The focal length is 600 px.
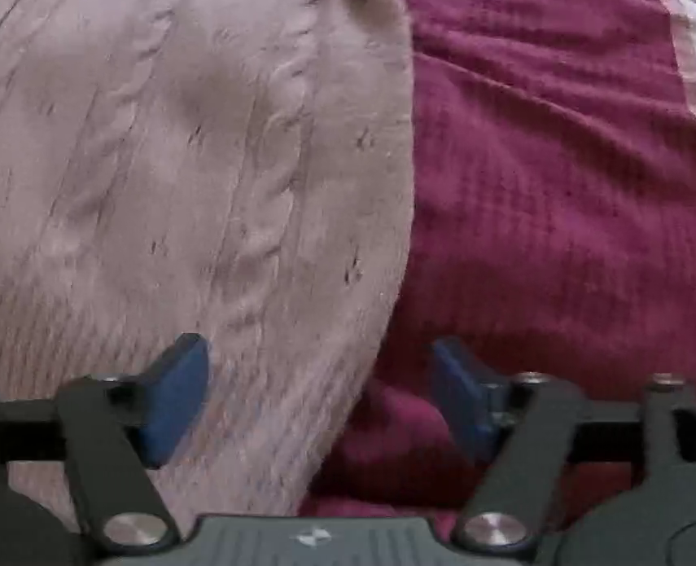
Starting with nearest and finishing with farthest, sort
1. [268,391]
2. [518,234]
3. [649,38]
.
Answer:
1. [268,391]
2. [518,234]
3. [649,38]

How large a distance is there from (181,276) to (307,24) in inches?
5.16

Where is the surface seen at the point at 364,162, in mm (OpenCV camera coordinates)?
(6, -44, 221)

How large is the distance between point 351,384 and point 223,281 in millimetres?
57

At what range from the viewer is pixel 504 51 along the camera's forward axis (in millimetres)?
262

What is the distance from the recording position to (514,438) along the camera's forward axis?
0.261 ft

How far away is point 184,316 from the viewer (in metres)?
0.200

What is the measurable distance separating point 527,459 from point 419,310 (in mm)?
134

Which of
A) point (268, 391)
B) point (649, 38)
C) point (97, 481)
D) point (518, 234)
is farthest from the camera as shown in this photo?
point (649, 38)

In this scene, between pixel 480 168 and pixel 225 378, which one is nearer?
pixel 225 378

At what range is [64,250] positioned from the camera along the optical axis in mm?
206

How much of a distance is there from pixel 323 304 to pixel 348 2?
0.498ft

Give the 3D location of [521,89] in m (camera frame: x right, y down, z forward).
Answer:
(0.078, -0.084, 0.252)

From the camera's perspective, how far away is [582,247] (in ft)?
0.708

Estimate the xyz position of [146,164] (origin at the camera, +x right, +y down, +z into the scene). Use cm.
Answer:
(-7.8, -4.5, 22.3)

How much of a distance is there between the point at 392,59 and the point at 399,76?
0.40 inches

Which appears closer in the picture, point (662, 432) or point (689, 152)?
point (662, 432)

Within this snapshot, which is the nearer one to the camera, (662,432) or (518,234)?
(662,432)

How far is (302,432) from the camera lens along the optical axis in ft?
0.598

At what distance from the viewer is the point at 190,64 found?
24.2cm

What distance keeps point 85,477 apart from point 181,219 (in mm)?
158

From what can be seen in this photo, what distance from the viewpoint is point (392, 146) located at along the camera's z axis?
0.221 meters

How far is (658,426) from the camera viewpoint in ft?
0.256
